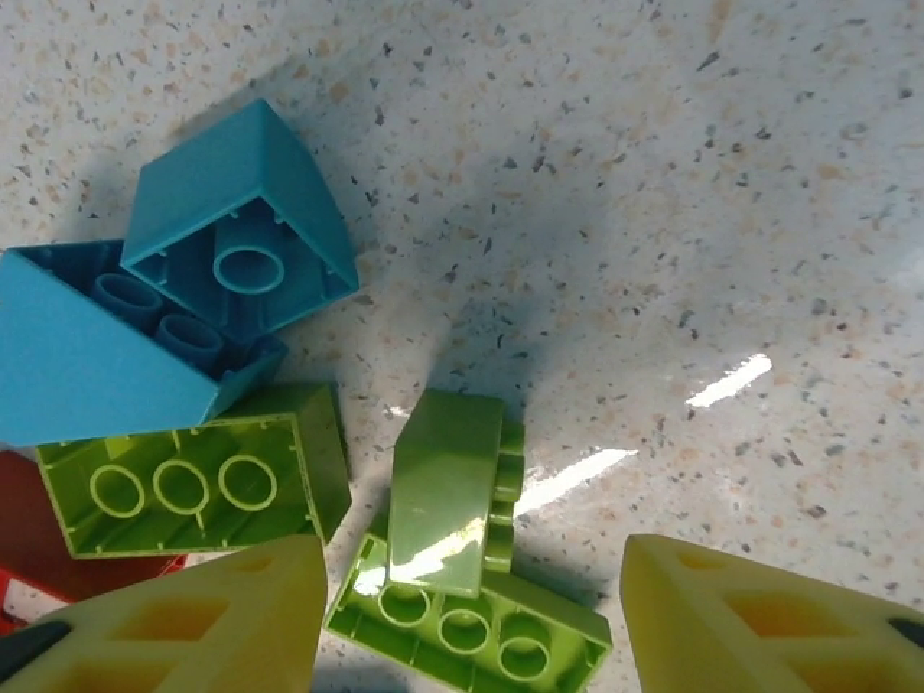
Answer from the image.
**What distance is the lime green brick at (251,477) from the robot's fingertips?**
The lime green brick at (251,477) is 60 millimeters away.

